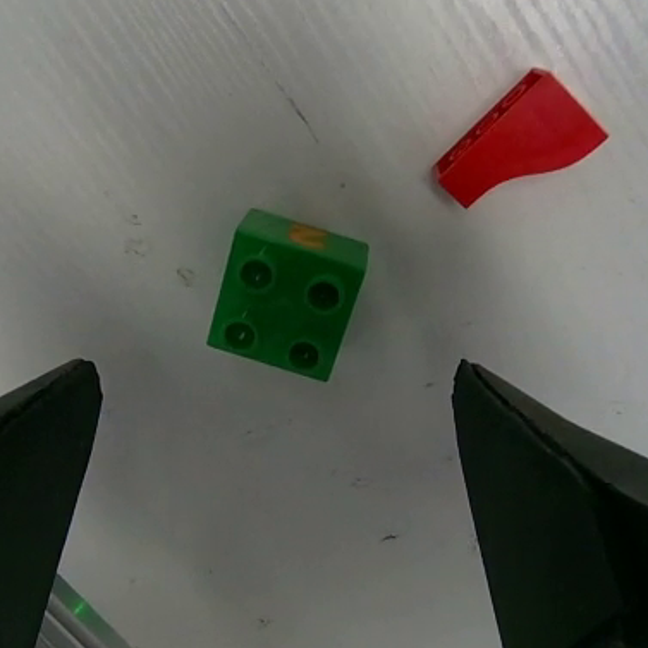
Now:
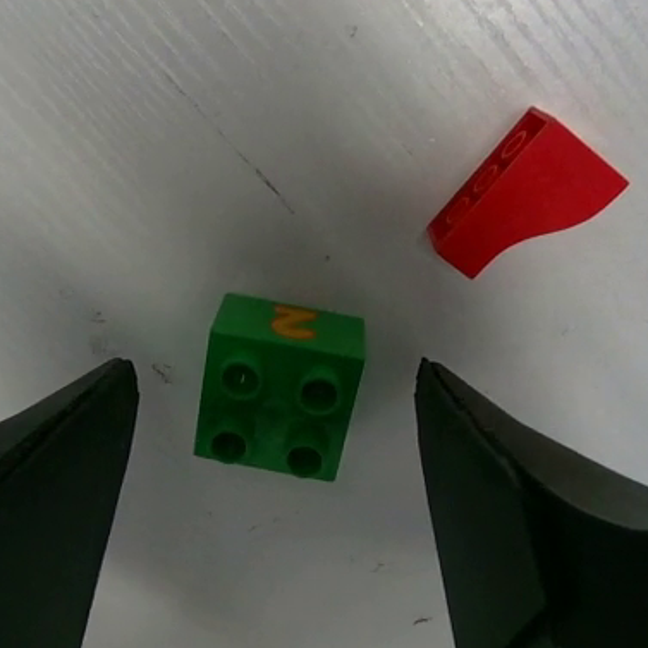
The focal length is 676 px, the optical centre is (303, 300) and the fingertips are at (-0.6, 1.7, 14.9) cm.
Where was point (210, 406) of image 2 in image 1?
[226, 299]
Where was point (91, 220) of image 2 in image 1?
[140, 133]
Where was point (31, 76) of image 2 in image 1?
out of view
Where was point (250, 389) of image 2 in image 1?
[264, 285]
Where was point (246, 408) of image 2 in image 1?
[258, 302]
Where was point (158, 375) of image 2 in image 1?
[182, 279]
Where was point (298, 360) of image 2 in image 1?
[308, 264]
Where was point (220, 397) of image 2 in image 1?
[237, 291]
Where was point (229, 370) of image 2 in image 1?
[247, 266]
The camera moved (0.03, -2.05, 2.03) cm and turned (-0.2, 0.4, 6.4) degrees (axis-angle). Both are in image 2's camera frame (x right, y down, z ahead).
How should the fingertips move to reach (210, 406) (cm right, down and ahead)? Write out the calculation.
In image 1: (226, 299)
Lens distortion: small
Corrected for the turn = (226, 299) rotated by (0.2, -0.4, -6.4) degrees = (221, 306)
Parallax in y = 306 - 406 = -100 px
Pixels from centre = 306 - 300 = 6 px
Depth = (focal length * move down - pixels from centre * move ahead) / parallax = (676 * (-2.05) - 6 * 2.03) / (-100) = (-1385.8 - 12.18) / (-100) = -1397.98 / (-100) = 14.0 cm
Right of the camera = (x - centre x) * depth / focal length = (210 - 303) * 14.0 / 676 = -1.9 cm
Down from the camera = (y - centre y) * depth / focal length = (406 - 300) * 14.0 / 676 = 2.2 cm
From the fingertips = (right, down, depth) - fingertips = (-1.9, 2.2, 14.0) - (-0.6, 1.7, 14.9) = (-1.3, 0.5, -0.9) cm
Would closing now pinch that exact spot? yes
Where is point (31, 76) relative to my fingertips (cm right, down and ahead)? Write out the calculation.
In image 1: out of view, so can't triangulate
Estimated depth ~ 13.5 cm
Right of the camera = (x - centre x) * depth / focal length = (31 - 303) * 13.5 / 676 = -5.4 cm
Down from the camera = (y - centre y) * depth / focal length = (76 - 300) * 13.5 / 676 = -4.5 cm
From the fingertips = (right, down, depth) - fingertips = (-5.4, -4.5, 13.5) - (-0.6, 1.7, 14.9) = (-4.8, -6.2, -1.4) cm
Would closing now pinch that exact spot? no
